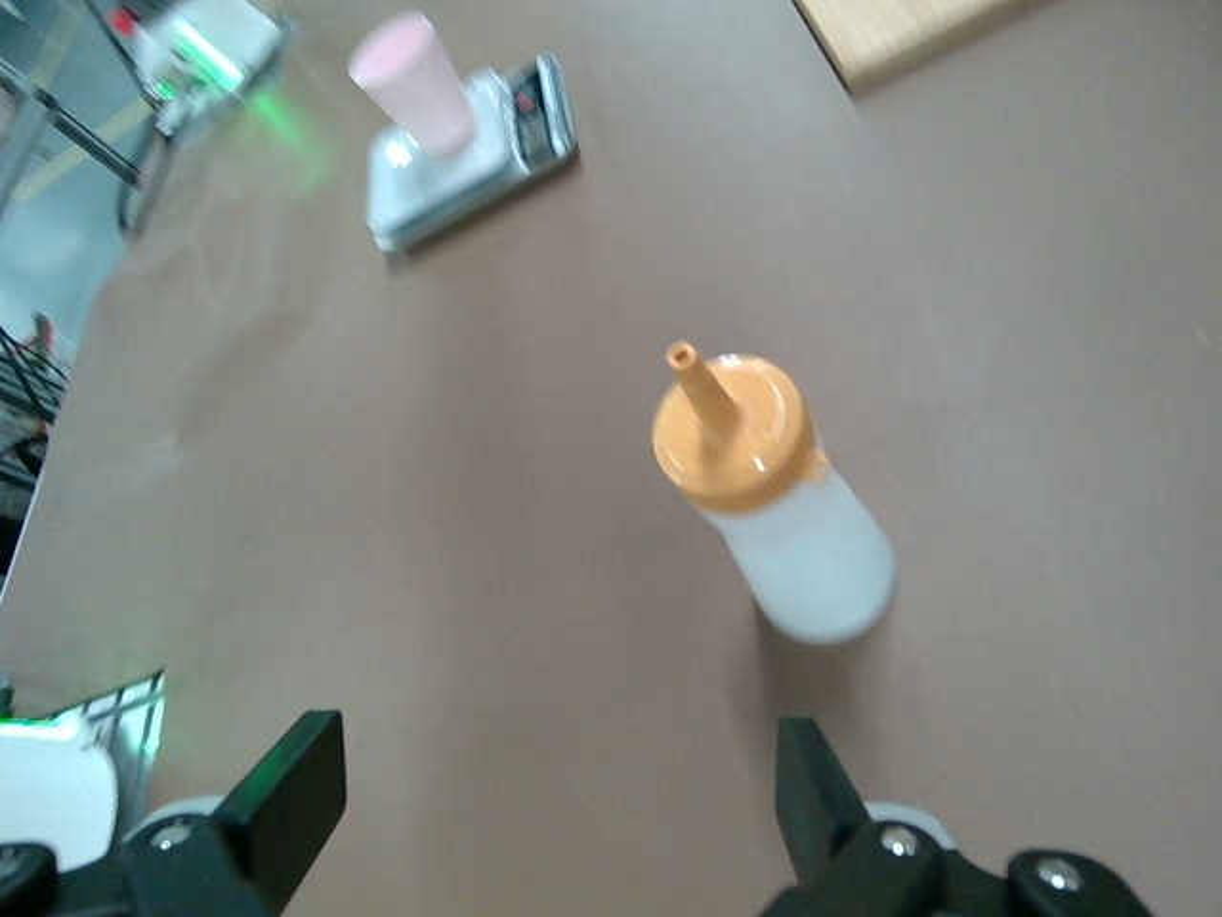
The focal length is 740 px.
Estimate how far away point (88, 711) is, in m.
0.582
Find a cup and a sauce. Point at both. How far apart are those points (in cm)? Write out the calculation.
Cup: at (417, 79), depth ≈ 58.2 cm
Sauce: at (776, 503), depth ≈ 24.9 cm
Offset in the image plane ≈ 38.2 cm
Depth offset = 58.2 − 24.9 = 33.3 cm
Straight-line distance = √(offset in the image plane² + depth offset²) = √(38.2² + 33.3²) = 50.7 cm
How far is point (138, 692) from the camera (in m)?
0.565
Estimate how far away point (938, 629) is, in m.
0.339
